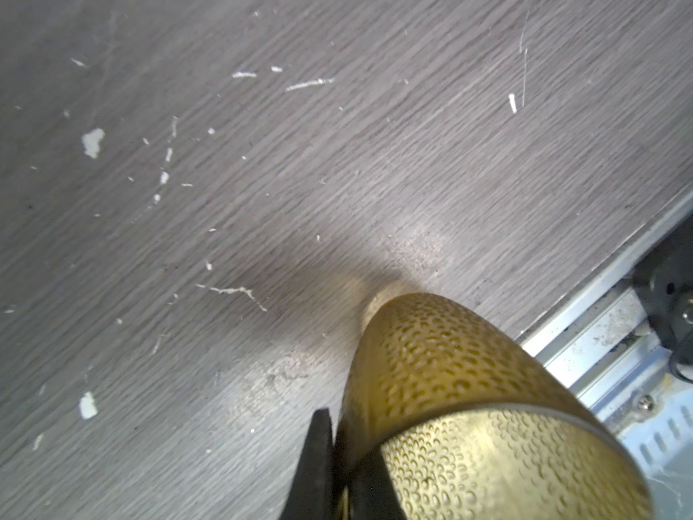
Ranking the spot at (142, 90) and the spot at (581, 167) by distance from the camera, which comes out farther? -> the spot at (581, 167)
Ranking the spot at (463, 54) and the spot at (106, 18) by distance from the camera, which comes out farther? -> the spot at (463, 54)
For this image, determine the depth of the spot at (434, 95). In centimetres, please. -> approximately 14.1 cm
What distance separates the spot at (215, 119) from the camera? In centimetres, please. -> approximately 12.6 cm
